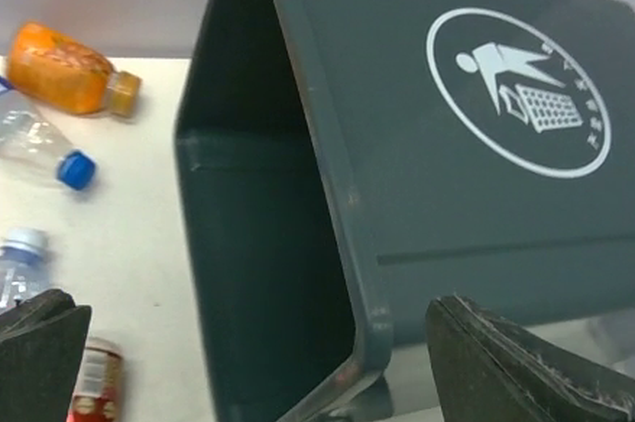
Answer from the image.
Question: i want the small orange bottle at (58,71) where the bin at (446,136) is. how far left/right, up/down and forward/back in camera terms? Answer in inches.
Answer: right: 10.9 / down: 3.5 / back: 9.0

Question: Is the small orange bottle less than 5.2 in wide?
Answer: Yes

